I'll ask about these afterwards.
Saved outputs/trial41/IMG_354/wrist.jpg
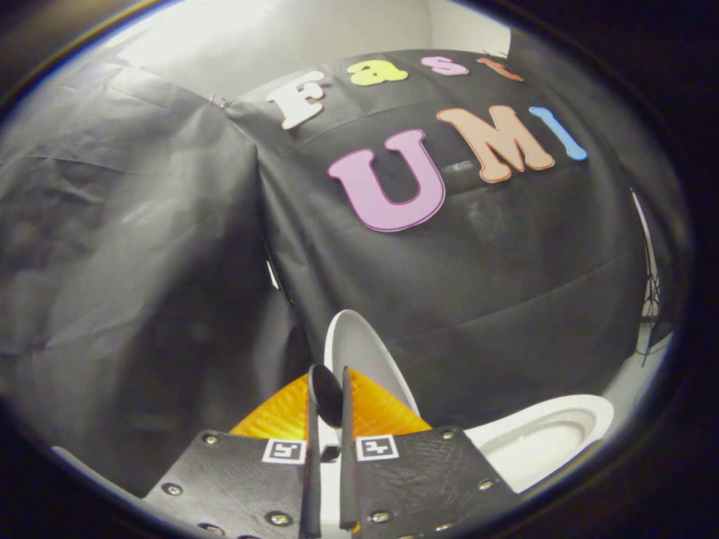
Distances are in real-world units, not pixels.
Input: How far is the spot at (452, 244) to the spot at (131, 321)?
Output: I get 740 millimetres.
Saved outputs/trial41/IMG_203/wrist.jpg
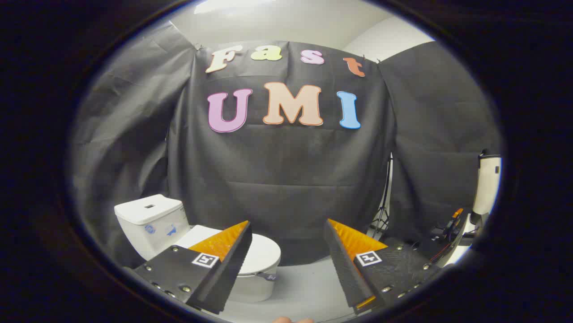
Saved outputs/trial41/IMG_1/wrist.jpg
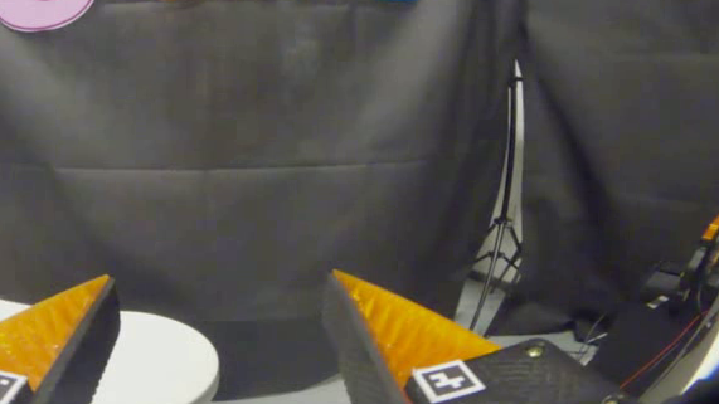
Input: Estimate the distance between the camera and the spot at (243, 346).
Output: About 915 millimetres.
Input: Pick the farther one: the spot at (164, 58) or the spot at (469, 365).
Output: the spot at (164, 58)
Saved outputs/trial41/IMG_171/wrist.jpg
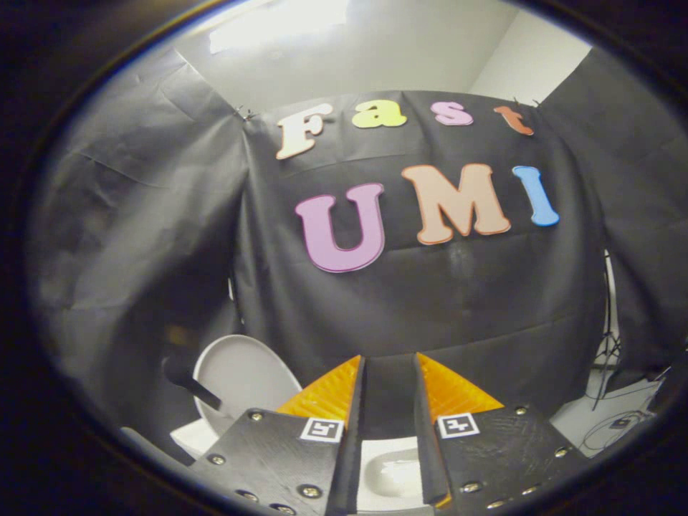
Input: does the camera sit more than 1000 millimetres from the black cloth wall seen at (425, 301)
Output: No
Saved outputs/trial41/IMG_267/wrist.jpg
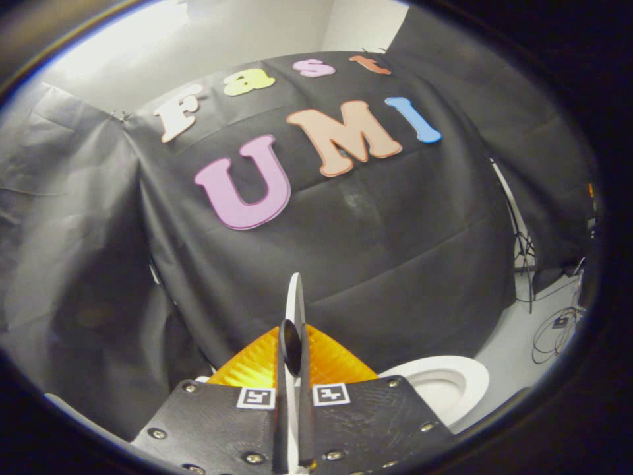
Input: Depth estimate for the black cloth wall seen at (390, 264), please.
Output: It's roughly 675 millimetres from the lens.
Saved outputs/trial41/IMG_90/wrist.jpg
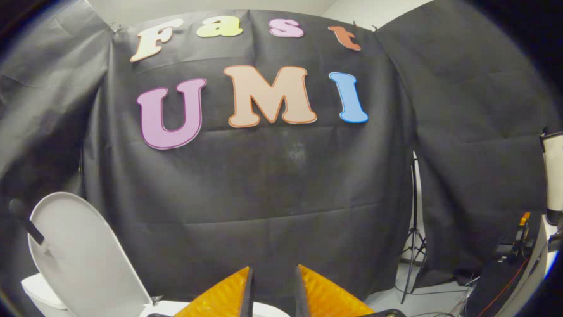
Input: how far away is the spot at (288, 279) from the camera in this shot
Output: The spot at (288, 279) sits about 697 millimetres away.
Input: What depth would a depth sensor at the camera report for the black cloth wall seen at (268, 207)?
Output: Estimated at 750 millimetres.
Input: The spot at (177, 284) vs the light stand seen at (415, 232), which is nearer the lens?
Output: The spot at (177, 284) is closer to the camera.
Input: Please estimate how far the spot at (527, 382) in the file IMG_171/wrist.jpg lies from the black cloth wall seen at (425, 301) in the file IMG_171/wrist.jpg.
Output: 543 millimetres or so.
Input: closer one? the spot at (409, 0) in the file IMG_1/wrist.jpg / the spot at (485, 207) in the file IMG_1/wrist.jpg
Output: The spot at (409, 0) in the file IMG_1/wrist.jpg is closest.
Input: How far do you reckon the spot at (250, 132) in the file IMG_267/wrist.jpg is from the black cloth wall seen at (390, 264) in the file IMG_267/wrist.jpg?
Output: Just about 727 millimetres.
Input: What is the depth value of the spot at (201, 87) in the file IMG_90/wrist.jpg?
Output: Somewhere near 782 millimetres.
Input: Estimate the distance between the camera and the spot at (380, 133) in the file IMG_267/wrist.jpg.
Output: Approximately 721 millimetres.
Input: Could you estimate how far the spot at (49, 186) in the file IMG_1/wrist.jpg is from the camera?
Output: Roughly 666 millimetres from the viewpoint.
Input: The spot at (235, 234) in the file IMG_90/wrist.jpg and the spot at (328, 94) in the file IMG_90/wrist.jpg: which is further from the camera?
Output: The spot at (328, 94) in the file IMG_90/wrist.jpg is the farther one.
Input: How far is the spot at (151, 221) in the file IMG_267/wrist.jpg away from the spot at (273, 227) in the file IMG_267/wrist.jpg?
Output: Looks like 442 millimetres.
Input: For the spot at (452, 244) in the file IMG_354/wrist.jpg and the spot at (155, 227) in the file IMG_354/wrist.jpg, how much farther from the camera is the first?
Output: About 312 millimetres further away.
